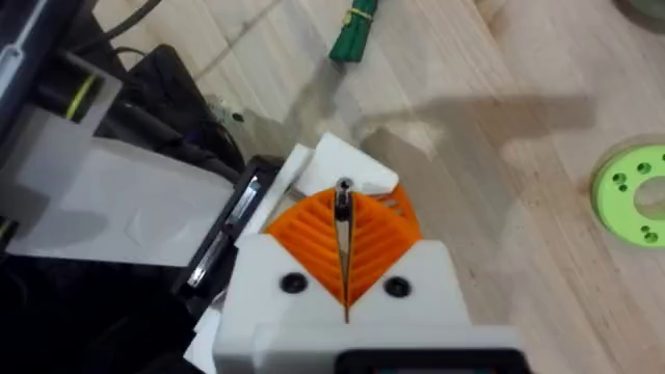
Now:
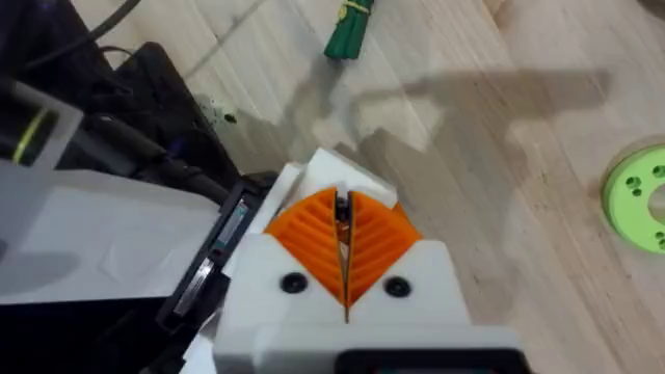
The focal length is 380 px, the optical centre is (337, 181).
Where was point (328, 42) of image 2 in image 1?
[333, 45]
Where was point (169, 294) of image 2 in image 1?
[185, 265]
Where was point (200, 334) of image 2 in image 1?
[210, 307]
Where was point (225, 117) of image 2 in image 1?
[233, 116]
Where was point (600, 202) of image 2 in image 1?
[589, 198]
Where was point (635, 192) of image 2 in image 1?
[621, 188]
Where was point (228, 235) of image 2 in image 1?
[241, 209]
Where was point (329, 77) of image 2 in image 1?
[333, 79]
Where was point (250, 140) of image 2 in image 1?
[257, 139]
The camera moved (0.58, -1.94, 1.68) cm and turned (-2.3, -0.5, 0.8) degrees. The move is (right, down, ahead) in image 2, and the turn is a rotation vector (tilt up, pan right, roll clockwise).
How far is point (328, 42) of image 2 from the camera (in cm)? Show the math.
Match in image 1: (333, 45)
Lens distortion: small
Without the rotation = (333, 45) rotated by (2.3, 0.5, -0.8) degrees = (334, 28)
Shift in y = 28 - 42 = -14 px
Pixels from centre = 28 - 181 = -153 px
Depth = (focal length * move down - pixels from centre * move ahead) / shift = (380 * (-1.94) - (-153) * 1.68) / (-14) = (-737.2 - (-257.04)) / (-14) = -480.16 / (-14) = 34.3 cm
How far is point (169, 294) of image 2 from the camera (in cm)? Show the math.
Match in image 1: (185, 265)
Lens distortion: small
Without the rotation = (185, 265) rotated by (2.3, 0.5, -0.8) degrees = (191, 251)
Shift in y = 251 - 294 = -43 px
Pixels from centre = 251 - 181 = 70 px
Depth = (focal length * move down - pixels from centre * move ahead) / shift = (380 * (-1.94) - 70 * 1.68) / (-43) = (-737.2 - 117.6) / (-43) = -854.8 / (-43) = 19.9 cm
